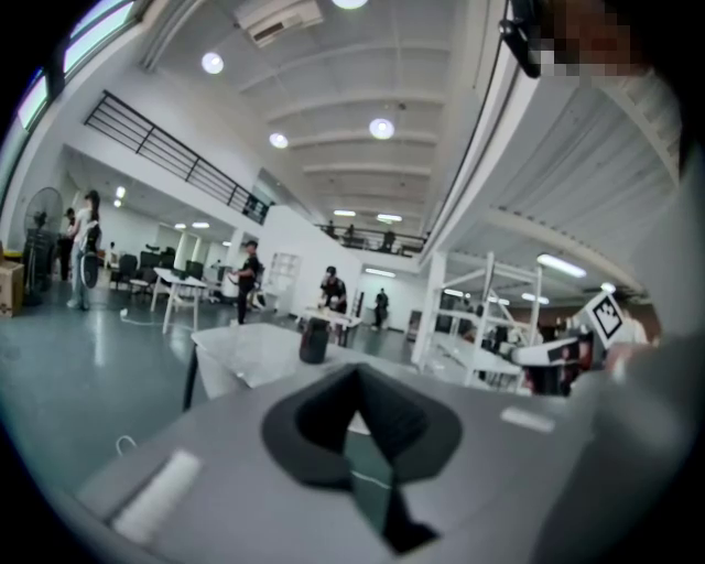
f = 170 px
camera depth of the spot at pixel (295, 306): 475 cm
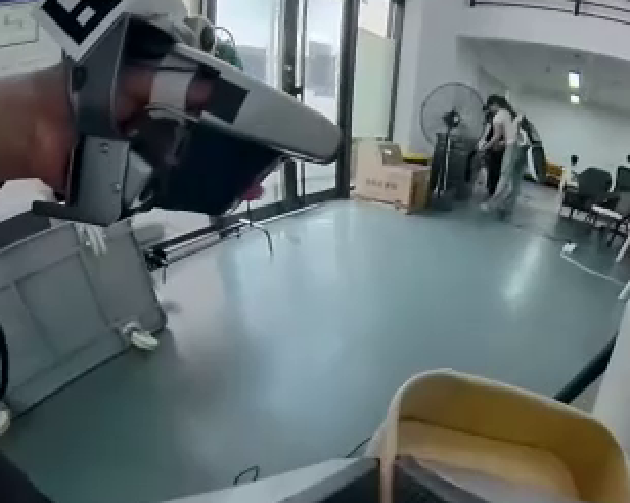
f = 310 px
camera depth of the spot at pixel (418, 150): 399 cm
